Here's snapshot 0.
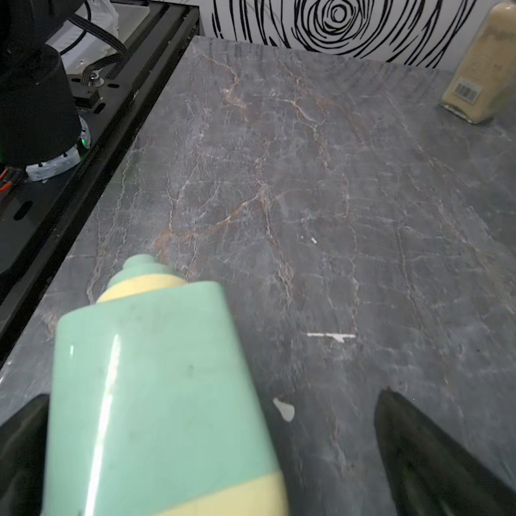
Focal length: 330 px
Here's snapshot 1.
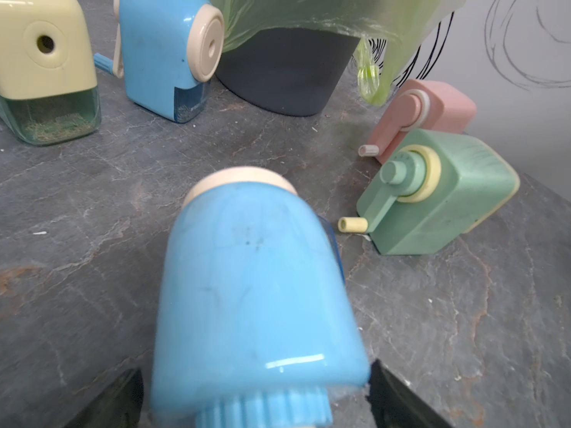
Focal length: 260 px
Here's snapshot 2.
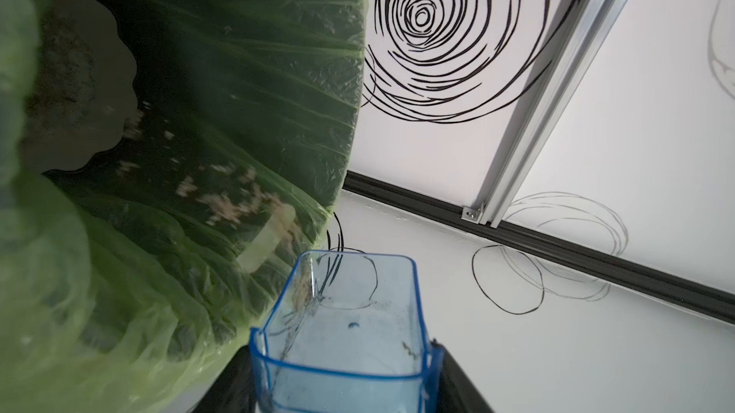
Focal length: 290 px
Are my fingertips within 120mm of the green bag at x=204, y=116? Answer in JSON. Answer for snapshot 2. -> {"result": false}
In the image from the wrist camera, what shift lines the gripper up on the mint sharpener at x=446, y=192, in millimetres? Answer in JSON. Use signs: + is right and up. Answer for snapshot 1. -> {"right_mm": 116, "up_mm": 39}
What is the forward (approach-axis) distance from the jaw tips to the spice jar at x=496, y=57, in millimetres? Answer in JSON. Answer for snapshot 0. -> {"result_mm": 237}
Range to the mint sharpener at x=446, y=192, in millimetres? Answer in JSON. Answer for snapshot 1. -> {"result_mm": 154}
